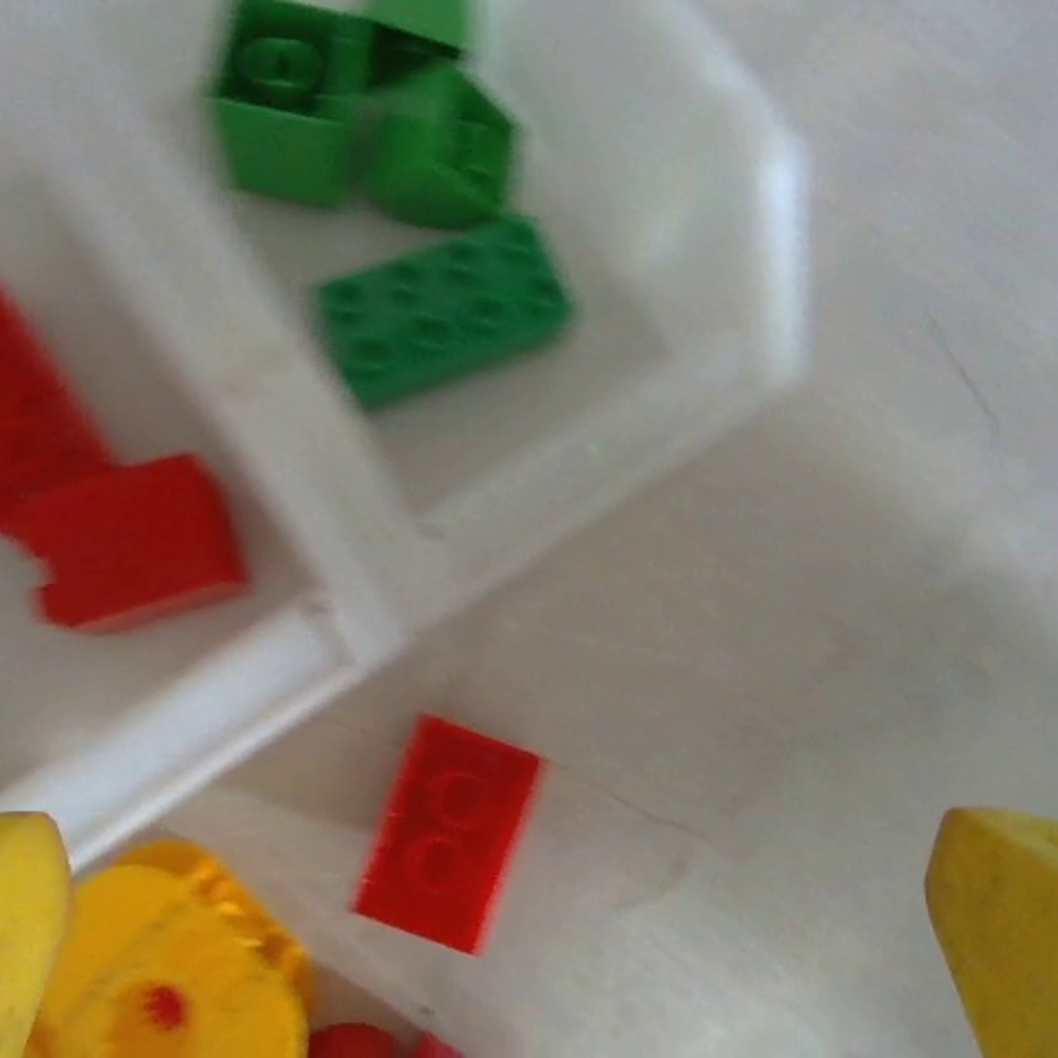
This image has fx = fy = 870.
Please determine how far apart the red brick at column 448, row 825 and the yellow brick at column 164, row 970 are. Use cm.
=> 6.8cm
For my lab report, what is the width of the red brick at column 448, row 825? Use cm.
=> 3.1cm
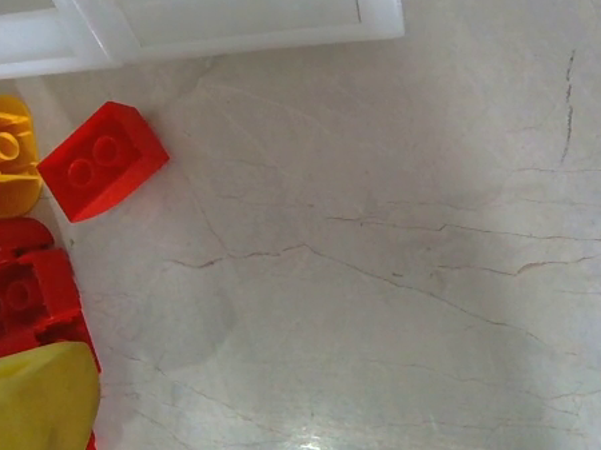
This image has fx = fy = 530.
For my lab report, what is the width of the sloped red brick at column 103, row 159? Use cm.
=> 3.5cm
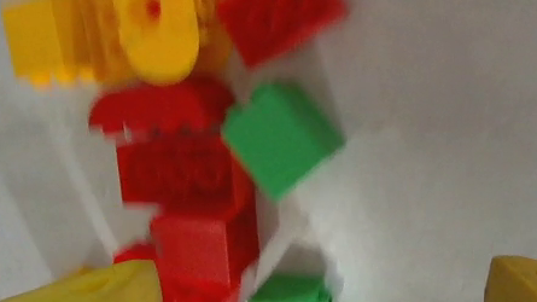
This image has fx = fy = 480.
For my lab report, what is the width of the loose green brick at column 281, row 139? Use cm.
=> 4.4cm
